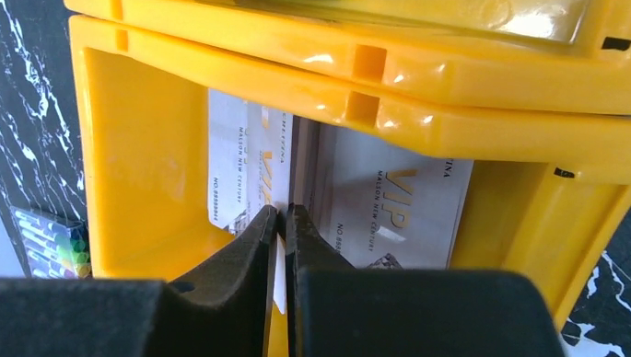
Question: How far does the camera sit from the point at (138,127)? Answer in cm.
Answer: 16.7

Question: Of the point at (82,257) and the point at (440,208), which sits deeper in the scene?
Answer: point at (82,257)

Question: Which is the more distant of the point at (266,166) and the point at (182,73)?
Answer: point at (266,166)

Question: Give an estimate of the distance between the point at (266,166) and the point at (82,257). Answer in cm.
Answer: 28.9

Question: What's the straight distance from the point at (182,73) over to the point at (440,208)? Answer in cm.
Answer: 10.4

Question: quick q: the point at (232,270) under 4 centimeters from the cam?
Answer: No

